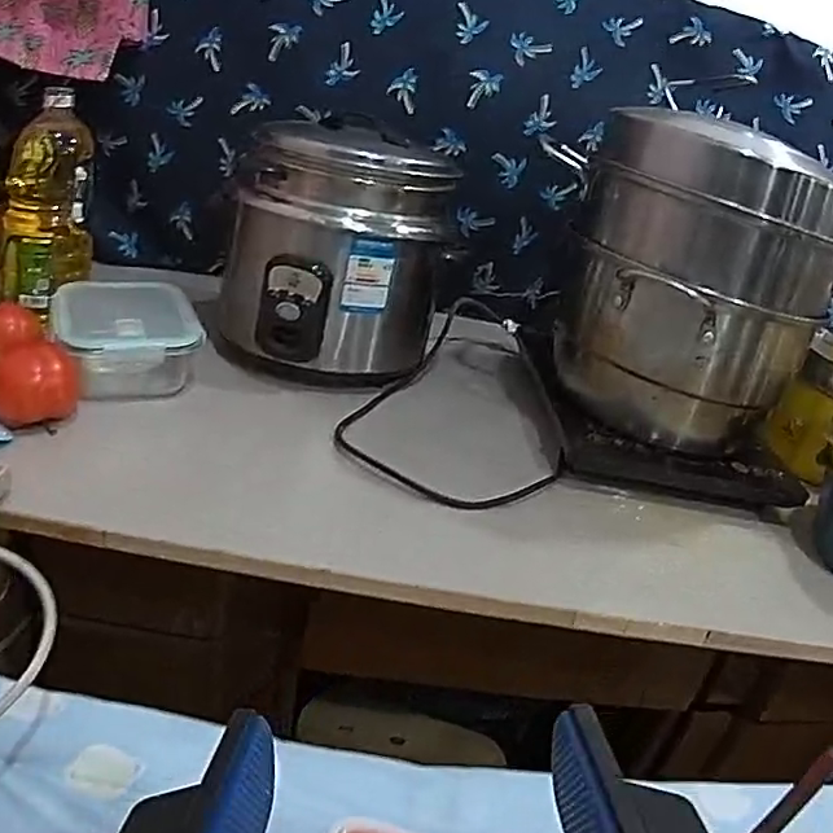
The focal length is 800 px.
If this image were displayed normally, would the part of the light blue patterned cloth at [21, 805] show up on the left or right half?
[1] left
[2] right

[1]

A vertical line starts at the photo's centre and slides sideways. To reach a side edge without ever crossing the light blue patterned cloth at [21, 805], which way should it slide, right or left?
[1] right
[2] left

[1]

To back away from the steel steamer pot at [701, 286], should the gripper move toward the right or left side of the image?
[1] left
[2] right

[1]

